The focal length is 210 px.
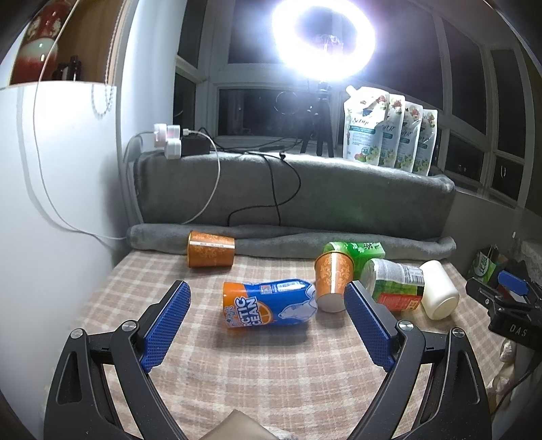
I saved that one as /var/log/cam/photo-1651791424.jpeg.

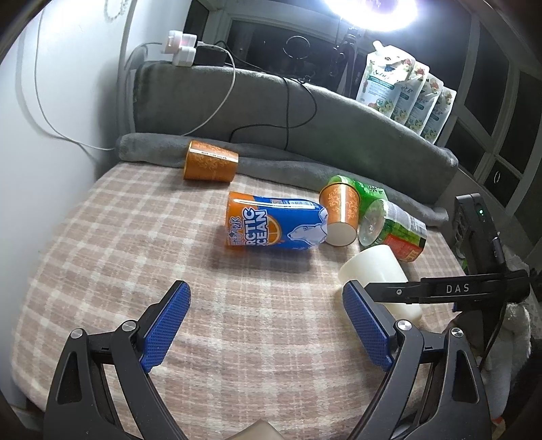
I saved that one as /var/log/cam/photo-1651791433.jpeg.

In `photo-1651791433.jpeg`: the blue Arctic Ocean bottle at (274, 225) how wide 5.6 centimeters
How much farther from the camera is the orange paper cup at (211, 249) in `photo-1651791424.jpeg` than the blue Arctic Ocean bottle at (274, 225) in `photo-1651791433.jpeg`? 12.4 centimeters
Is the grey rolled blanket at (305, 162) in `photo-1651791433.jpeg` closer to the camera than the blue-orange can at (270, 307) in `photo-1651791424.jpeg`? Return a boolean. False
